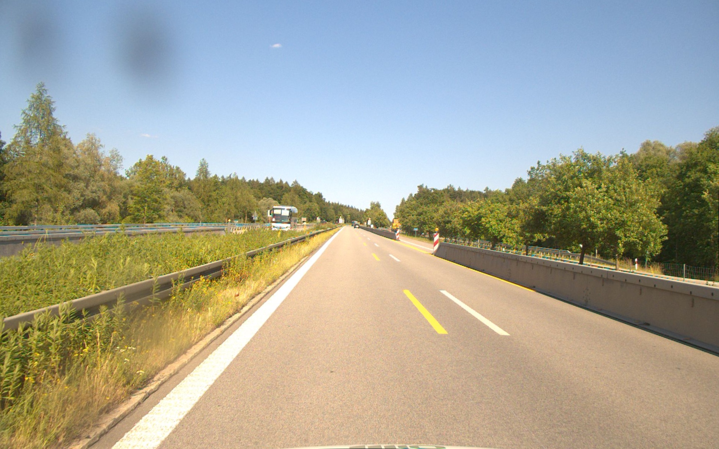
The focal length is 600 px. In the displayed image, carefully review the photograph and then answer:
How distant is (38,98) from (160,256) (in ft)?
123

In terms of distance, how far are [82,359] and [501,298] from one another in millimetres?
10359

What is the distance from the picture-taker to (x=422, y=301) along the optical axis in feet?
41.1

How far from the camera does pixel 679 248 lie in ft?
242

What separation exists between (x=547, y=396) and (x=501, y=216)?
4595 centimetres

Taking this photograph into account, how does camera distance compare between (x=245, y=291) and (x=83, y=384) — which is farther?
(x=245, y=291)

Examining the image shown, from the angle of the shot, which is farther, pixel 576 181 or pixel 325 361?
pixel 576 181

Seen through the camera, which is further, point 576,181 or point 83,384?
point 576,181

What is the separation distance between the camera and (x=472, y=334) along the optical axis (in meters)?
8.83

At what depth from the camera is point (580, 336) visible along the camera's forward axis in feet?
28.7

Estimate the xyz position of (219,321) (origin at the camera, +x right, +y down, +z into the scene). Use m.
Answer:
(-2.04, 1.34, 8.45)

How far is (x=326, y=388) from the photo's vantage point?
574 centimetres

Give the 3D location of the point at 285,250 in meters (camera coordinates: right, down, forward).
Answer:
(-2.92, 1.02, 22.07)

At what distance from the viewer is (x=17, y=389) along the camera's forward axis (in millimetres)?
3987

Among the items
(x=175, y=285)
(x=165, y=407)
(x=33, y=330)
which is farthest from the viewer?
(x=175, y=285)

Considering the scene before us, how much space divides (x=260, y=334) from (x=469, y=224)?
45.3 metres

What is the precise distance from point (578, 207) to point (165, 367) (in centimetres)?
2509

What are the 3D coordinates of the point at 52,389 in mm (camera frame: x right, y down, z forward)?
(-2154, 1107, 4169)

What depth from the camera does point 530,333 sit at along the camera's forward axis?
903 cm

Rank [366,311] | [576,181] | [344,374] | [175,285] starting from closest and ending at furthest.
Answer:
1. [344,374]
2. [175,285]
3. [366,311]
4. [576,181]

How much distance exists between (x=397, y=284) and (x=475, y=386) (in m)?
10.4

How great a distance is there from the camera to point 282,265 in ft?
57.6

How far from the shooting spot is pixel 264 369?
6.49 metres
